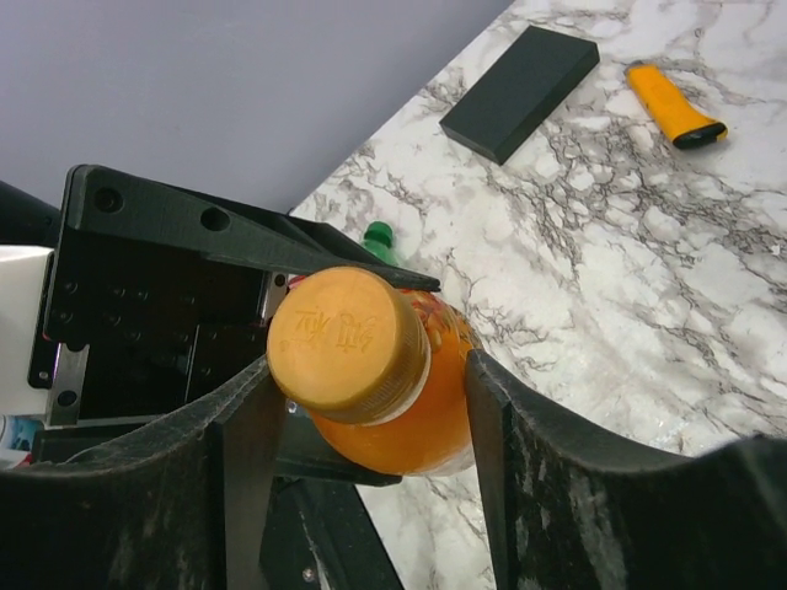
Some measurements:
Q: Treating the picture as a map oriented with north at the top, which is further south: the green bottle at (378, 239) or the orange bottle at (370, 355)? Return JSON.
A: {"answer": "the orange bottle"}
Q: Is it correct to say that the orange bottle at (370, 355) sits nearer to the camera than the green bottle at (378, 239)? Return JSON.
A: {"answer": "yes"}
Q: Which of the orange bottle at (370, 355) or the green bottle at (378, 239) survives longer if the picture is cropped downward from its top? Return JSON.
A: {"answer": "the orange bottle"}
